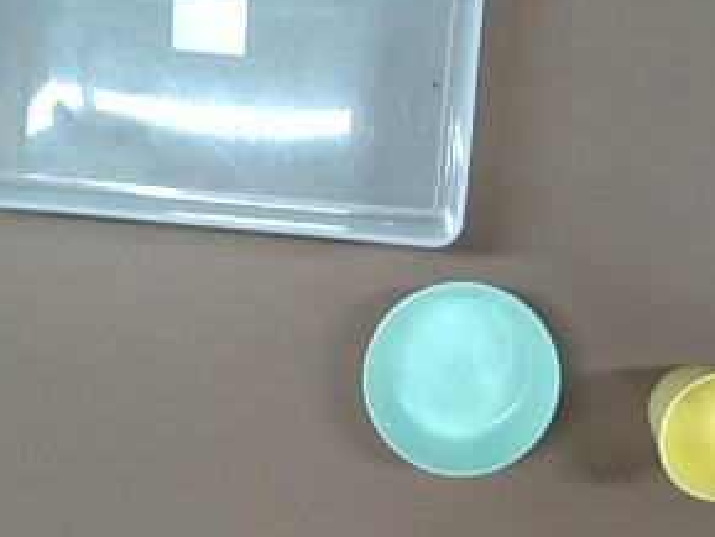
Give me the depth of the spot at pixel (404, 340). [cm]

61.6 cm.

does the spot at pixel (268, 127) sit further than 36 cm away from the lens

Yes.

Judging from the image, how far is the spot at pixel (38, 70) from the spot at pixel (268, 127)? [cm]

14.4 cm.

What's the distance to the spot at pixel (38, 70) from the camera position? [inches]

24.8 in.

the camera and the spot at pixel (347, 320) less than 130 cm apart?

Yes.

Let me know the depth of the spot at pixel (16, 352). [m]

0.642 m.

